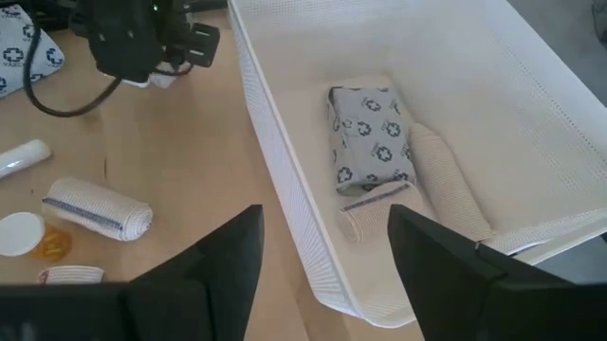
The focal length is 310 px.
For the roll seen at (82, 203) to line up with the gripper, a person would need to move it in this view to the right.
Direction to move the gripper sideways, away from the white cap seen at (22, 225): right.
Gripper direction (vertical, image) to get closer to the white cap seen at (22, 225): down.
